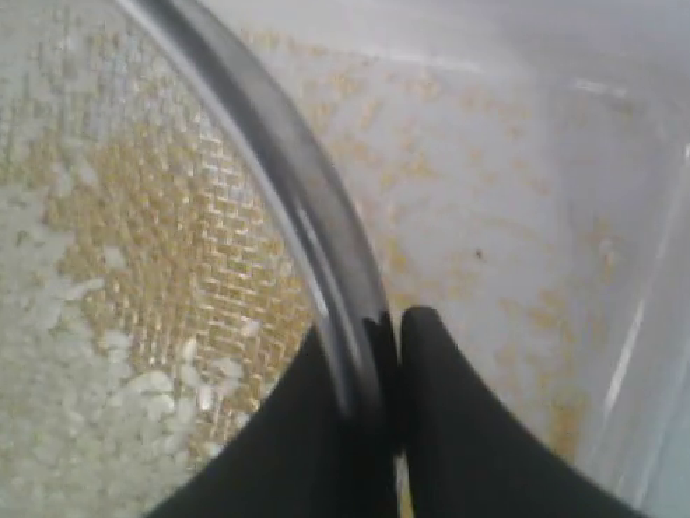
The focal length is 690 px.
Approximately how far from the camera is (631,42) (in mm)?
158

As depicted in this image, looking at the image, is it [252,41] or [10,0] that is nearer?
[10,0]

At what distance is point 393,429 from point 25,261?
0.08m

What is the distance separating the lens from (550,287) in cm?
17.4

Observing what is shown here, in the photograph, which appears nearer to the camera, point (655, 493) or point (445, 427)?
point (445, 427)

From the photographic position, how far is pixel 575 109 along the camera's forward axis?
0.16 m

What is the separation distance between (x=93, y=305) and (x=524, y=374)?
10.6 cm

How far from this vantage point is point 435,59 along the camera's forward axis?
17.3 centimetres

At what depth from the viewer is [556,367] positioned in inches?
6.96

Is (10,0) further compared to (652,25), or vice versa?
(652,25)

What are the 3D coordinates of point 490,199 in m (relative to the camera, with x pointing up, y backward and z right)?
(0.015, -0.174, 0.037)

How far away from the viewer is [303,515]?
6.9cm

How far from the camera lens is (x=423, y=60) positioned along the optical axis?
0.17 metres

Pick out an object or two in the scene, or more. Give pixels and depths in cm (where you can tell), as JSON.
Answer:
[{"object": "mesh", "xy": [178, 233]}, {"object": "tray floor", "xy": [461, 217], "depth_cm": 17.8}]

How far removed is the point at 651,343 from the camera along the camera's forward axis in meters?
0.17

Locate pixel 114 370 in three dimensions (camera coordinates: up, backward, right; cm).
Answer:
(-2.1, -13.9, -4.5)

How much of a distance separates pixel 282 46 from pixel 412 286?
0.243 ft
